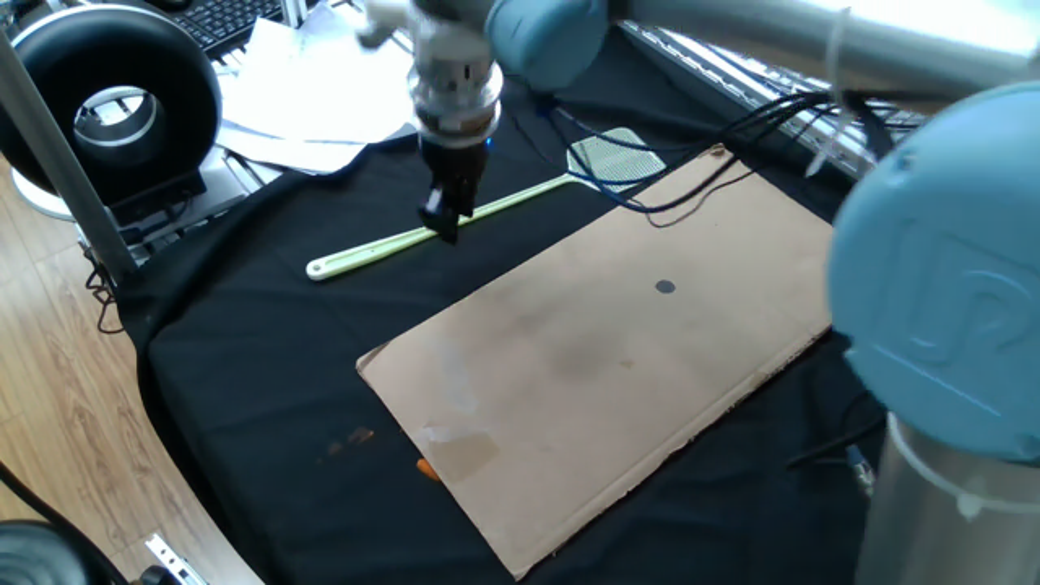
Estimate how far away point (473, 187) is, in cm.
85.2
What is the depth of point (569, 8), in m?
0.513
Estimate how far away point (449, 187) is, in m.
0.773
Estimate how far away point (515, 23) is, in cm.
51.8
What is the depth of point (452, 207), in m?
0.812
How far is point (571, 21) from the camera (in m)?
0.516
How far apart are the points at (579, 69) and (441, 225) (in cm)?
28.0
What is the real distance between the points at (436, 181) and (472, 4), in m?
0.255
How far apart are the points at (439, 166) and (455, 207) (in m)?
0.068
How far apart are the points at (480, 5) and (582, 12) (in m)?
0.075
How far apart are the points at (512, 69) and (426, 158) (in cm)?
24.1
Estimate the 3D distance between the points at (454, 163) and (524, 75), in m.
0.224
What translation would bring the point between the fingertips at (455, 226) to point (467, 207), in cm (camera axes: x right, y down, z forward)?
1.4, -2.3, -0.2
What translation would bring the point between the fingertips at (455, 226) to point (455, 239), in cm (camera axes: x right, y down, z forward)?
0.2, 1.7, -2.5
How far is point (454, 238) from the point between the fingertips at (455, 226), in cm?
3.1
